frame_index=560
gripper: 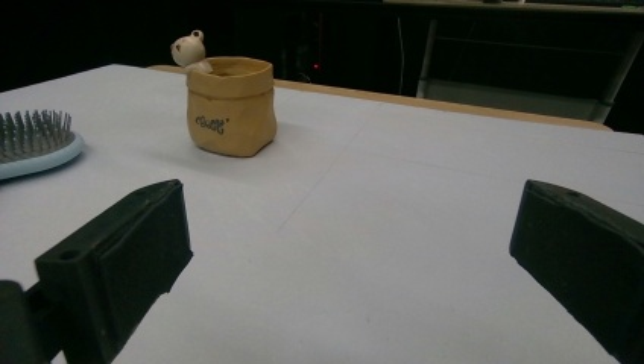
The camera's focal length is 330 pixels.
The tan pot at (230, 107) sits 283mm from the camera.
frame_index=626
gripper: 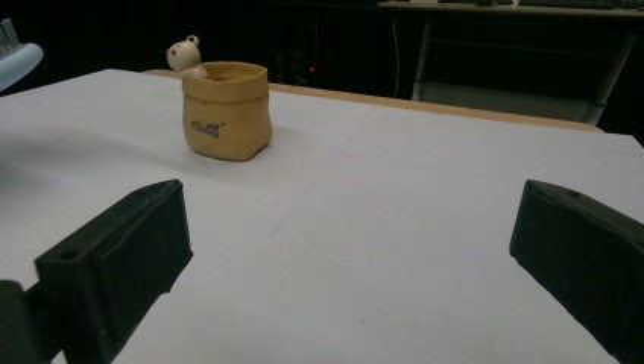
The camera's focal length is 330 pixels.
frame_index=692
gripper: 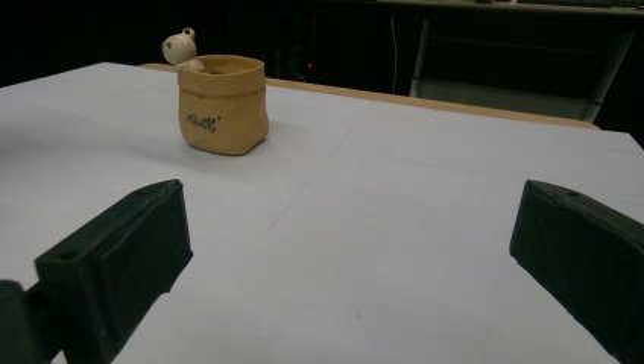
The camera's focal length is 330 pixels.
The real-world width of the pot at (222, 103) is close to 77mm.
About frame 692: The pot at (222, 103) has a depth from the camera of 282mm.
